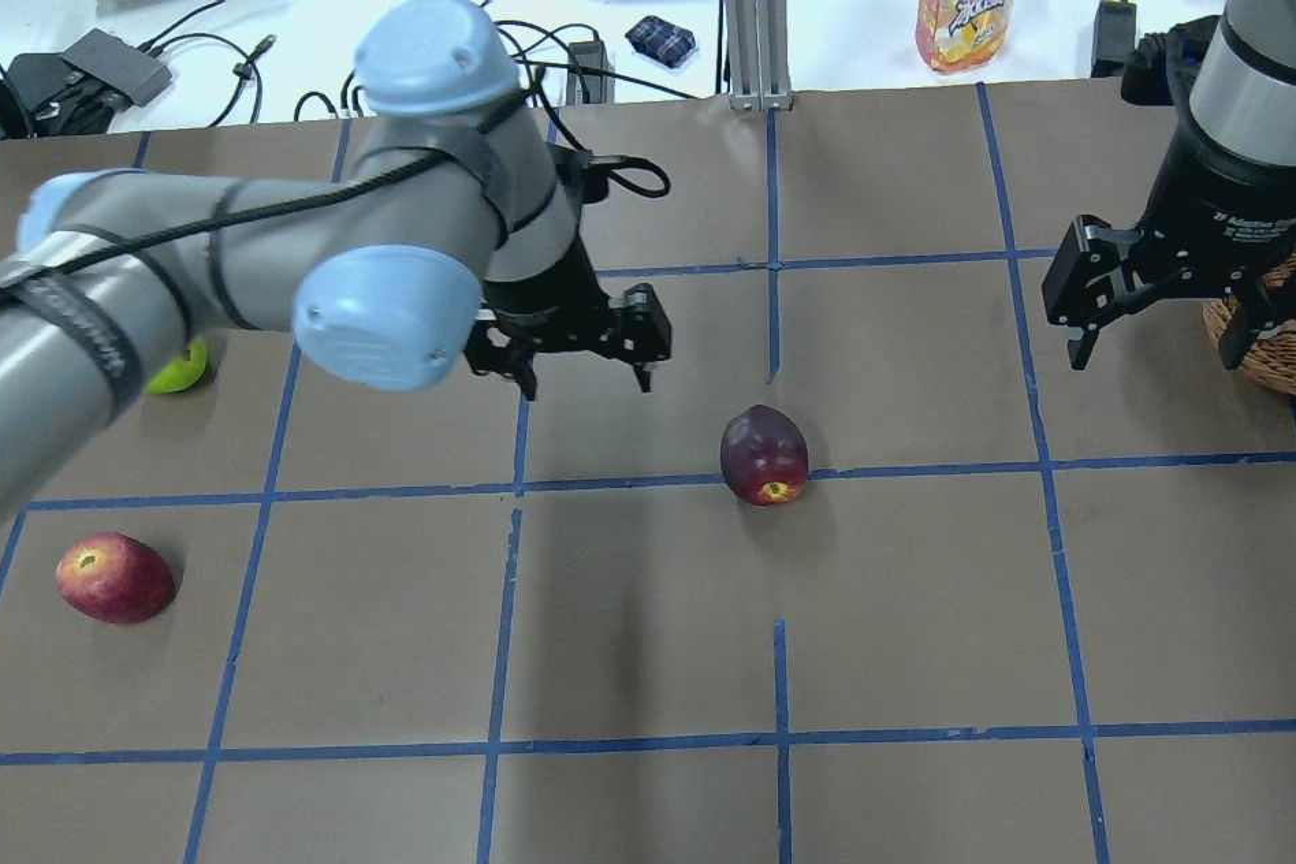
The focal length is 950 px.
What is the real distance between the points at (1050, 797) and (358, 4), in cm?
130.9
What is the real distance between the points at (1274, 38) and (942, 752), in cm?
55.7
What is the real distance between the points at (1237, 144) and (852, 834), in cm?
55.4
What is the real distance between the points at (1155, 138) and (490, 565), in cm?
82.3
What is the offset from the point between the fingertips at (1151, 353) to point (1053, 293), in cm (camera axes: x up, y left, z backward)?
2.8, 7.4, 4.2
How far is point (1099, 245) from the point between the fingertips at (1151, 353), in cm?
11.9
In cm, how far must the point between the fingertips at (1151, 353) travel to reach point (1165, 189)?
13.9
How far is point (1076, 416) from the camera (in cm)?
89.5
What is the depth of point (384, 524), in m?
0.89
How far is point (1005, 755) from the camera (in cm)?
77.0
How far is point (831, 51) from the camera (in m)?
1.22
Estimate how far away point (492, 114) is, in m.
0.48
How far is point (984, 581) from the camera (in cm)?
83.2
